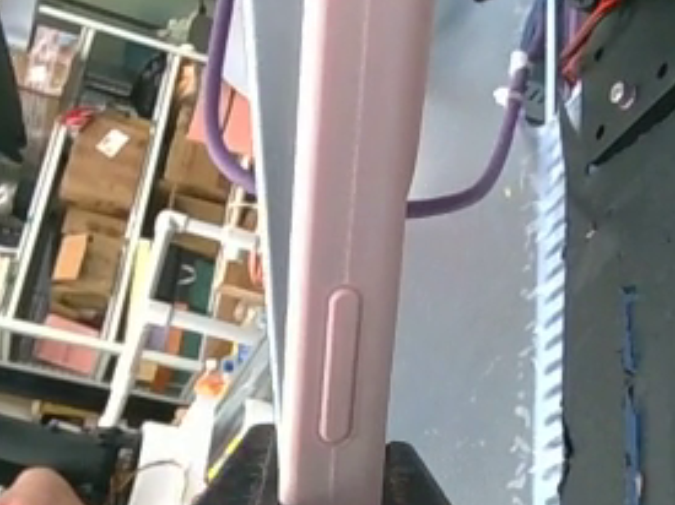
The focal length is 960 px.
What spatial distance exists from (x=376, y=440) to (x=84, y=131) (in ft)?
13.693

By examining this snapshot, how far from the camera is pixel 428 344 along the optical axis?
529 mm

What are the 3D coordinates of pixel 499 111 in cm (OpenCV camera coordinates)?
(8.7, -7.5, 52.5)

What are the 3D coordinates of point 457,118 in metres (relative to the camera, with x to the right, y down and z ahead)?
(0.073, -0.080, 0.592)

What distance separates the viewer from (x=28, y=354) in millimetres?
3799

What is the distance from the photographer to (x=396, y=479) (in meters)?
0.117

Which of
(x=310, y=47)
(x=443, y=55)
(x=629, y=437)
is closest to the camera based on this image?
(x=310, y=47)

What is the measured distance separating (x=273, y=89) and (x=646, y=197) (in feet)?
0.929

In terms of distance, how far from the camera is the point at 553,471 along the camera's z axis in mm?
360

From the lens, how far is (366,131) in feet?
0.308

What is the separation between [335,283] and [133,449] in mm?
973

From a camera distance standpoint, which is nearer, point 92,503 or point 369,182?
point 369,182

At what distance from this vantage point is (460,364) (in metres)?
0.478

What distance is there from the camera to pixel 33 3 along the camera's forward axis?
0.799m

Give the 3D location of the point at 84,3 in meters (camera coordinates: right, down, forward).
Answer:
(-1.090, -1.067, 4.258)

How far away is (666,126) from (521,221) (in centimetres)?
10.9

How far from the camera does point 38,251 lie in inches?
152.98

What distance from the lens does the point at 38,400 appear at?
379.9 centimetres

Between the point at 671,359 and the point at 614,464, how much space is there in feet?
0.138

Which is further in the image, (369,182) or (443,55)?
(443,55)

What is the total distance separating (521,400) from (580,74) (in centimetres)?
14.2

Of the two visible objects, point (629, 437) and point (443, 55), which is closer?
point (629, 437)

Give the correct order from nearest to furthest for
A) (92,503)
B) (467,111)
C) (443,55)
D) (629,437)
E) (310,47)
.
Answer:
(310,47) → (629,437) → (467,111) → (443,55) → (92,503)
